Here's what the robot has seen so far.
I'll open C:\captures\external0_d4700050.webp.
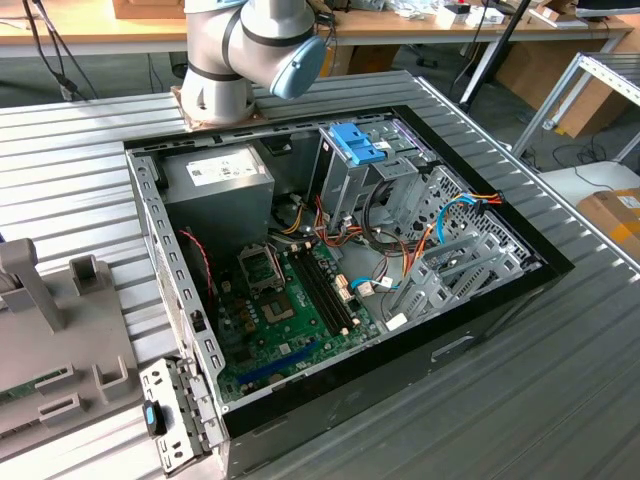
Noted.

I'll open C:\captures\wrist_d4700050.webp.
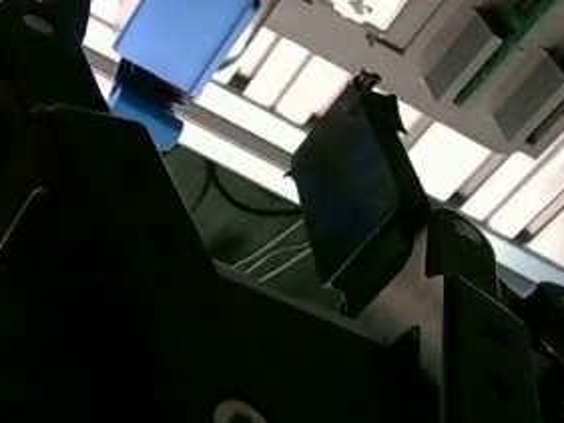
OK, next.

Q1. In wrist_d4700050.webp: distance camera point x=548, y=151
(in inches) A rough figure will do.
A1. 15 inches.

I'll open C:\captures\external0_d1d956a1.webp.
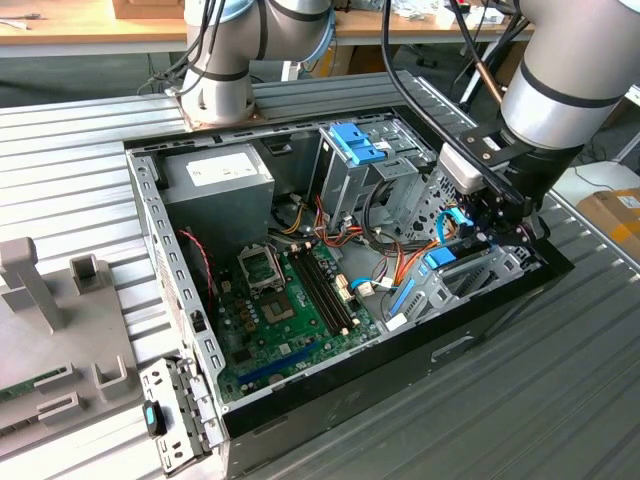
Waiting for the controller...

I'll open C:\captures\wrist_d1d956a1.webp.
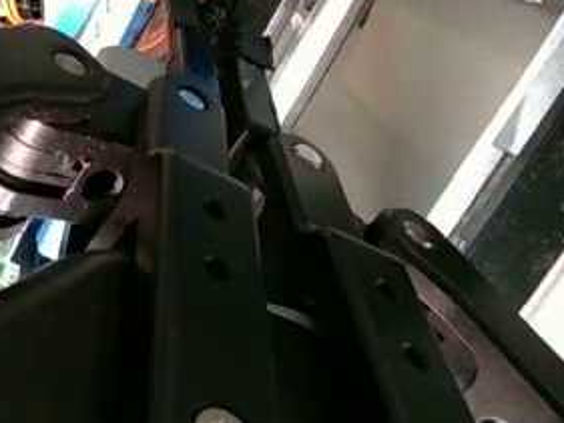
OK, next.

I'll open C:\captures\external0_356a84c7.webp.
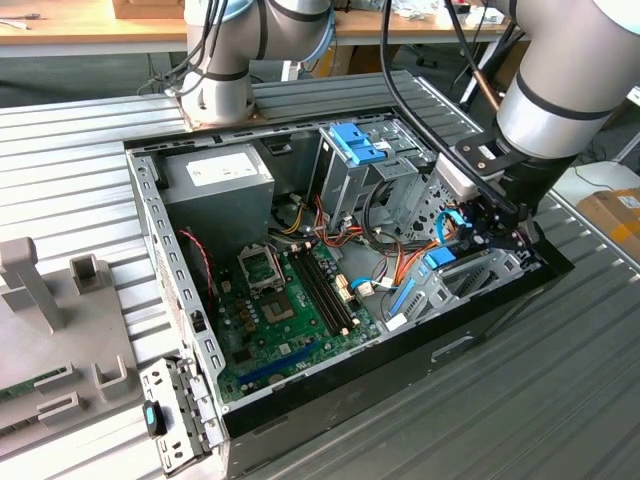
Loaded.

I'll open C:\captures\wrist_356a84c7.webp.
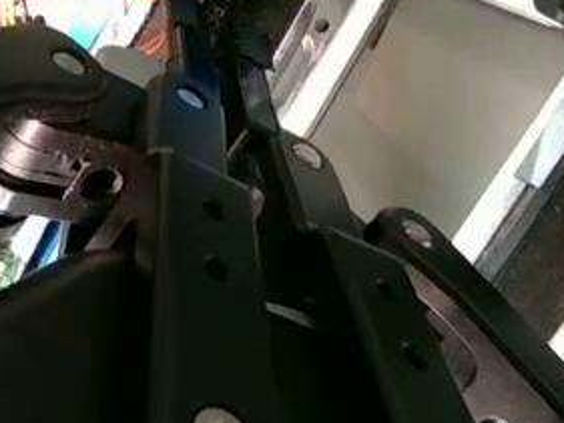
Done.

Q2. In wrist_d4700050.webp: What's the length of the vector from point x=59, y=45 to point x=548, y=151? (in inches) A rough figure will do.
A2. 12 inches.

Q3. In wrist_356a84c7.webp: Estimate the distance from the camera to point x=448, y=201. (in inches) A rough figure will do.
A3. 8 inches.

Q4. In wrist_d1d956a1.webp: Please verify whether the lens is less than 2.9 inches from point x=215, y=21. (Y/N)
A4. N.

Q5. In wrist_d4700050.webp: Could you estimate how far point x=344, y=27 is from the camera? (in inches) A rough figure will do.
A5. 13 inches.

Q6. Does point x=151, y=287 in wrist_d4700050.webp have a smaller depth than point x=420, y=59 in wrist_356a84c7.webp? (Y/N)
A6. Y.

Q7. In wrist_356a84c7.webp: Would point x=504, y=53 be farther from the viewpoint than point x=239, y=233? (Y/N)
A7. Y.

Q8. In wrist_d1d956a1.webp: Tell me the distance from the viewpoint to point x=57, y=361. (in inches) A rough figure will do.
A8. 3 inches.

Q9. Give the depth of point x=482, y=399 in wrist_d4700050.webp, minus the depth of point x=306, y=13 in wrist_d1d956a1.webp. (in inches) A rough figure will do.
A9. -3 inches.

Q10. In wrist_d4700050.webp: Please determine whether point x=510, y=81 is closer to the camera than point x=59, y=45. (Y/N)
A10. N.

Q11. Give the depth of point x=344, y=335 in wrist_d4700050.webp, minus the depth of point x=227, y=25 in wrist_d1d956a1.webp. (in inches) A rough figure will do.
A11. -3 inches.

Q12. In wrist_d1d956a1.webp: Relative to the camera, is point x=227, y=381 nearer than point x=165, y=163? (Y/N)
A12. Y.

